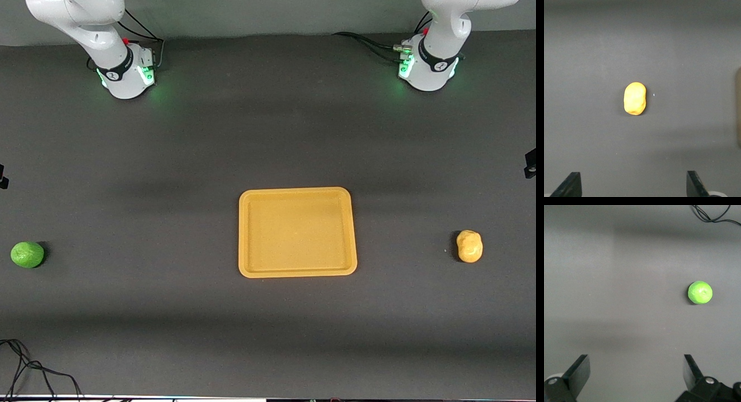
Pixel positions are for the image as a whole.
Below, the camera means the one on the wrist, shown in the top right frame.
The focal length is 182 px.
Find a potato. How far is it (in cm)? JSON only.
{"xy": [635, 98], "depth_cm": 50.8}
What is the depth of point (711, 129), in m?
0.561
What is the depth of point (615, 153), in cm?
57.6
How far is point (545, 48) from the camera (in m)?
0.534
